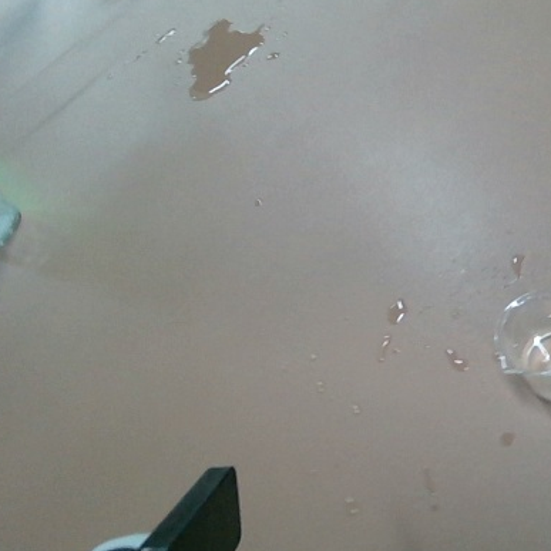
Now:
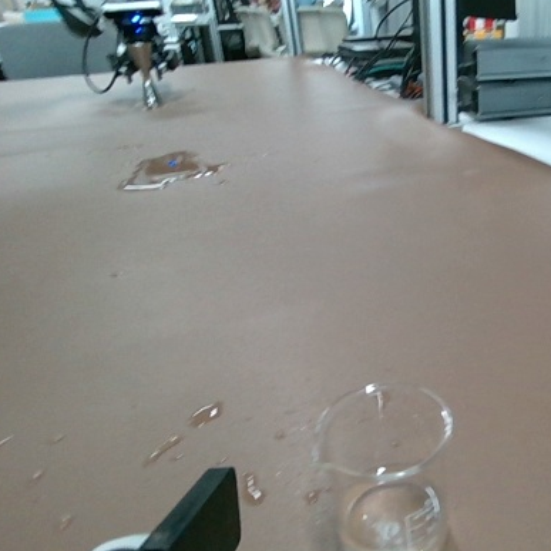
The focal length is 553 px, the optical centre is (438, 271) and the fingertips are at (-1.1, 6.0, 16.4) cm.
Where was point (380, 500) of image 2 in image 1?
[545, 350]
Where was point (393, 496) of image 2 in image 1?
out of view
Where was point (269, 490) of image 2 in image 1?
[467, 357]
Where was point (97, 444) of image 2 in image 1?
[341, 354]
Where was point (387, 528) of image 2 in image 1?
out of view
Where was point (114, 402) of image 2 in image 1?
[331, 318]
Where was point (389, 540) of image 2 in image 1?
out of view
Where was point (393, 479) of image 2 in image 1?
[546, 336]
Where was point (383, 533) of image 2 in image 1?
out of view
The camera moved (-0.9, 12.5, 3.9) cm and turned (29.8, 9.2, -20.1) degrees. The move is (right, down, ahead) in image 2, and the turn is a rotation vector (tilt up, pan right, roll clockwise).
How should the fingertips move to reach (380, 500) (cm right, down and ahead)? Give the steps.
Same point in image 1: (545, 350)
Lens distortion: small
Corrected for the turn = (545, 350) rotated by (-29.8, -9.2, 20.1) degrees = (369, 719)
Disparity in y = 719 − 500 = 219 px
Pixels from centre = 719 − 271 = 448 px
Depth = (focal length × move down − pixels from centre × move ahead) / disparity = (553 × 12.5 − 448 × 3.9) / 219 = (6912.5 − 1747.2) / 219 = 5165.3 / 219 = 23.6 cm
Right of the camera = (x − centre x) × depth / focal length = (380 − 438) × 23.6 / 553 = -2.5 cm
Down from the camera = (y − centre y) × depth / focal length = (500 − 271) × 23.6 / 553 = 9.8 cm
From the fingertips = (right, down, depth) − fingertips = (-2.5, 9.8, 23.6) − (-1.1, 6.0, 16.4) = (-1.4, 3.8, 7.2) cm
Between the fingers? no
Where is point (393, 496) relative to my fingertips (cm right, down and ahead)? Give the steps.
Same point in image 1: out of view, so can't triangulate
Depth by eye ≈ 23.2 cm
Right of the camera = (x − centre x) × depth / focal length = (393 − 438) × 23.2 / 553 = -1.9 cm
Down from the camera = (y − centre y) × depth / focal length = (496 − 271) × 23.2 / 553 = 9.4 cm
From the fingertips = (right, down, depth) − fingertips = (-1.9, 9.4, 23.2) − (-1.1, 6.0, 16.4) = (-0.8, 3.4, 6.8) cm
Between the fingers? no
